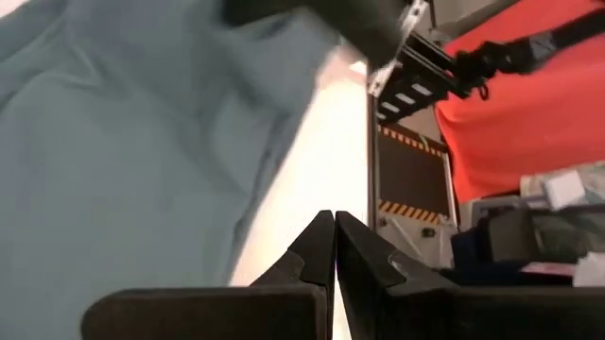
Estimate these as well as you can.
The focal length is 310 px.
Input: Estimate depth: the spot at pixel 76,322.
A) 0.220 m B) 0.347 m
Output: A) 0.220 m
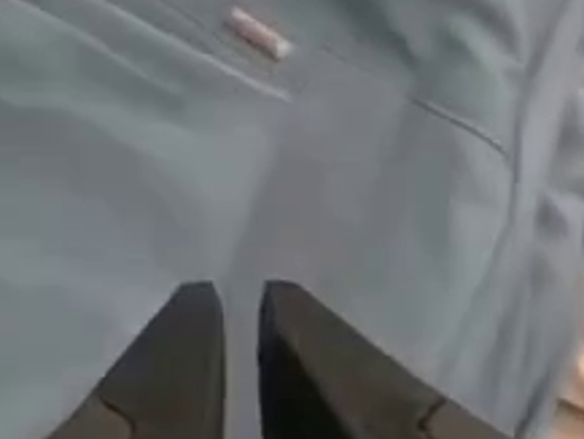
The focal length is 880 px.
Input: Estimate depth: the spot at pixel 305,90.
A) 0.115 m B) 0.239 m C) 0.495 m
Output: B) 0.239 m
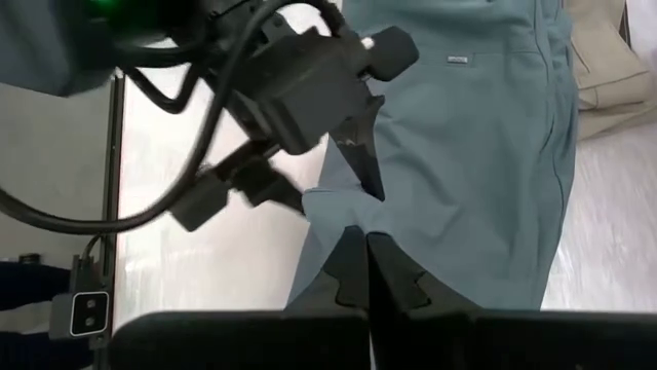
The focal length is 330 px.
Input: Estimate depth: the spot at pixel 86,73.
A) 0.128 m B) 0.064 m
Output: A) 0.128 m
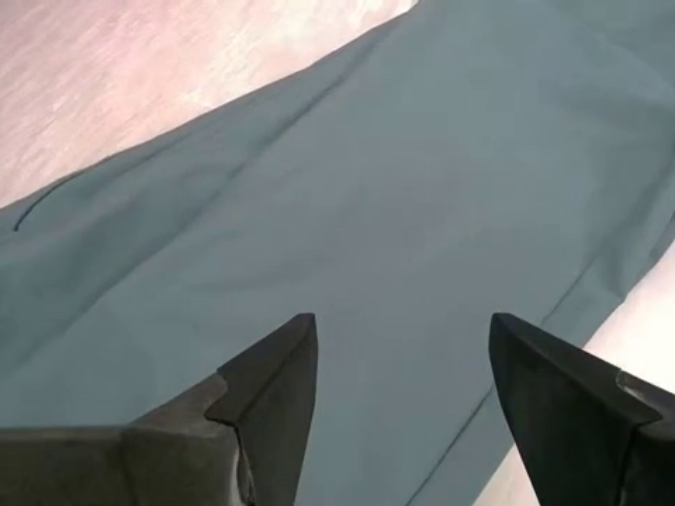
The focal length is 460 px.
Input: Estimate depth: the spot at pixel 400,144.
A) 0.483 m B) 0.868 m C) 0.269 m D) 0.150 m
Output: C) 0.269 m
